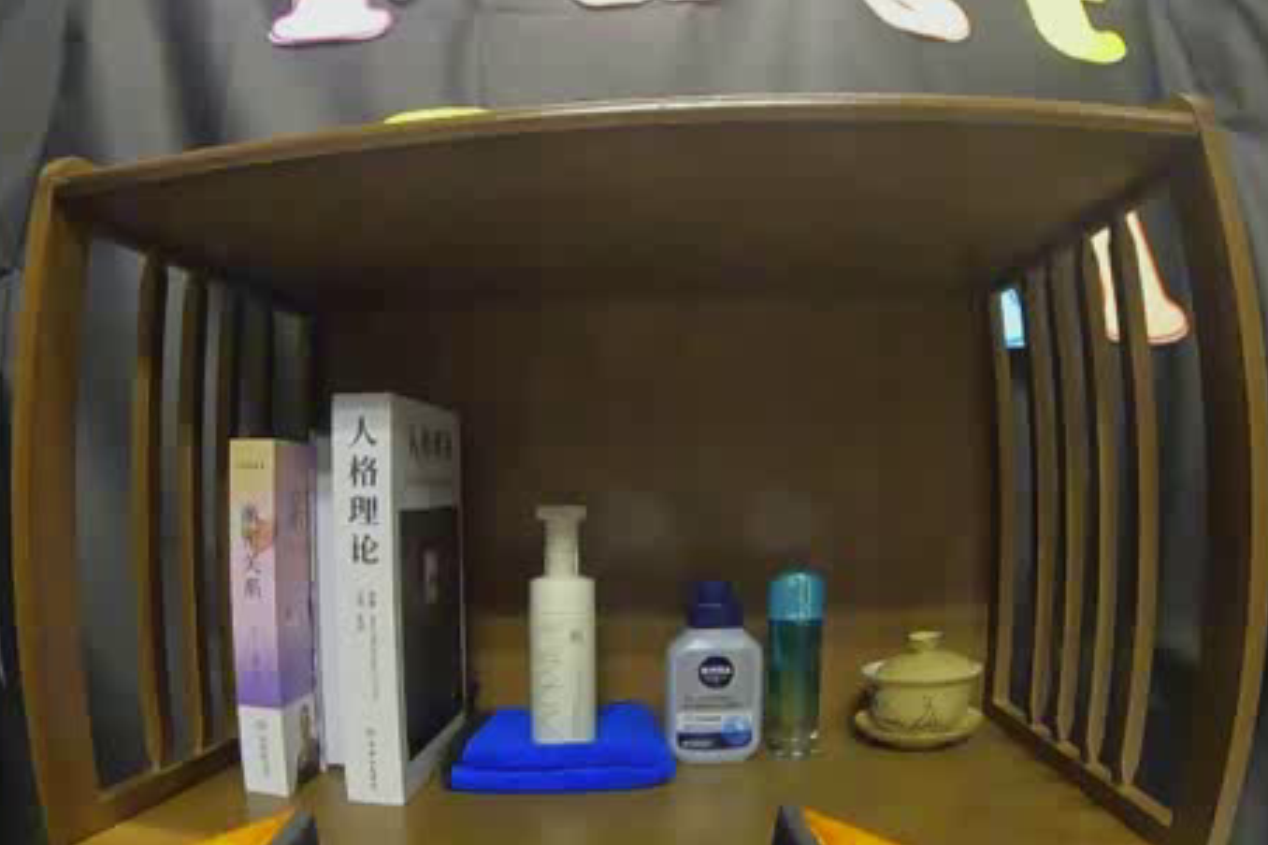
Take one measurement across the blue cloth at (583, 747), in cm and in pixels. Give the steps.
Physical span ≈ 12.1 cm
Endpoints: (462, 756), (663, 742)
Apparent span = √((663 − 462)² + (756 − 742)²) = 201 px
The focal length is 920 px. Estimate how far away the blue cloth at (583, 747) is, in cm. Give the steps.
Depth = focal length × physical span / apparent span = 920 × 12.1 / 201 = 55.4 cm
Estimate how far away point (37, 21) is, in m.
1.05
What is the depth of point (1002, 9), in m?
1.21
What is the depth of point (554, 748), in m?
0.52
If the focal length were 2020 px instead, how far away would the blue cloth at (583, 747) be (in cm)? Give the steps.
Depth = focal length × physical span / apparent span = 2020 × 12.1 / 201 = 121.6 cm
